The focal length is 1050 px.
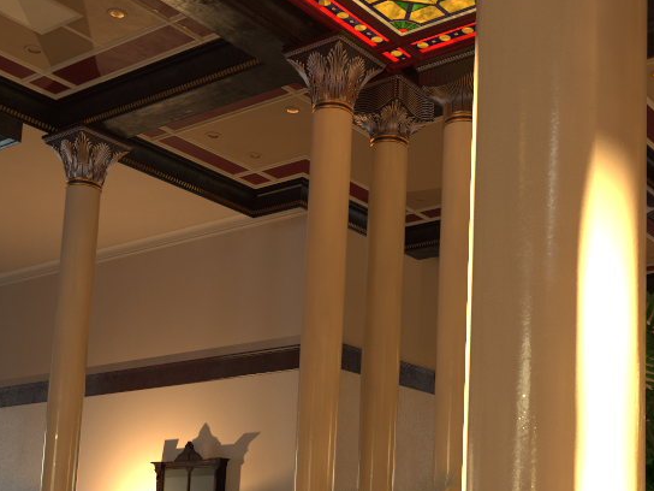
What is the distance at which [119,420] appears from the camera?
51.7 feet

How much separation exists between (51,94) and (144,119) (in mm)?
1059

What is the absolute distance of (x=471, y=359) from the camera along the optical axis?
1981mm

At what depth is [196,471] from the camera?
14332 millimetres

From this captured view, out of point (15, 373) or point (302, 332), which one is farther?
point (15, 373)

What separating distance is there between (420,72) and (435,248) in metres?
5.29

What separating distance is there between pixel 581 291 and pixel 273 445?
12074mm

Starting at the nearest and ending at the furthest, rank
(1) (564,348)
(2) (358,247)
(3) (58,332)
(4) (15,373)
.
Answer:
(1) (564,348) < (3) (58,332) < (2) (358,247) < (4) (15,373)

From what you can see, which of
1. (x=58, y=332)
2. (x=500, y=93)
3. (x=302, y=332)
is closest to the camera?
(x=500, y=93)

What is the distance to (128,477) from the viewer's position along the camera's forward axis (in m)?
15.3

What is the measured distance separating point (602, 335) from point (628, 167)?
0.34 m

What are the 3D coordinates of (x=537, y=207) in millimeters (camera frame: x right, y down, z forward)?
(390, -70, 1947)

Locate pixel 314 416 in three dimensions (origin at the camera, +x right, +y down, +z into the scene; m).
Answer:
(-0.09, 1.40, 8.55)

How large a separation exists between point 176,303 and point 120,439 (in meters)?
2.18

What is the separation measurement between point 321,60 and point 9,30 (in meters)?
3.01

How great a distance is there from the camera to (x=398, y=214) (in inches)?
385

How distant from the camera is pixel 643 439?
6.22ft

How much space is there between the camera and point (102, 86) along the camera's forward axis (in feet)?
36.9

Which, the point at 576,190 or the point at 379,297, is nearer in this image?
the point at 576,190

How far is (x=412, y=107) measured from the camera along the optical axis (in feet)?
32.8

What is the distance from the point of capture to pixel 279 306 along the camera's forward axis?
560 inches

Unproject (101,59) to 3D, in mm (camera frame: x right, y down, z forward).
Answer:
(-2150, -1724, 10778)

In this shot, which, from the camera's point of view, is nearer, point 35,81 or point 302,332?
point 302,332
